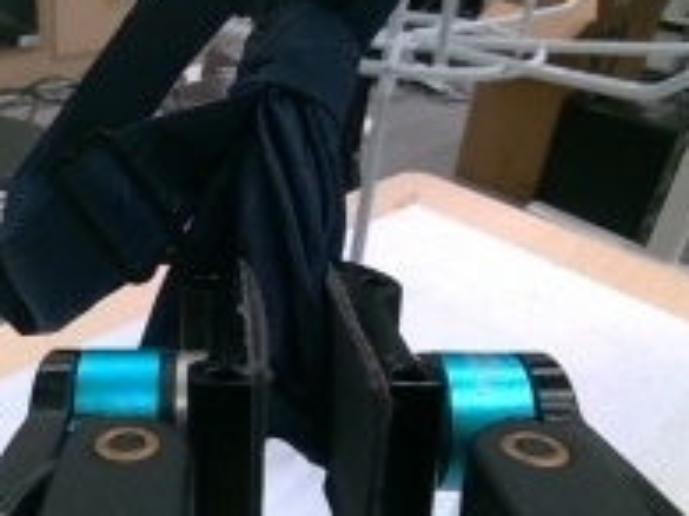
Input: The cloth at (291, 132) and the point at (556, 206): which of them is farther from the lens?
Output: point at (556, 206)
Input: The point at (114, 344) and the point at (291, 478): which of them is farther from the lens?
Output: point at (114, 344)
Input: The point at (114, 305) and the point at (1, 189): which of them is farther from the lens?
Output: point at (1, 189)
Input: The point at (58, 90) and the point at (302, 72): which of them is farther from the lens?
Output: point at (58, 90)
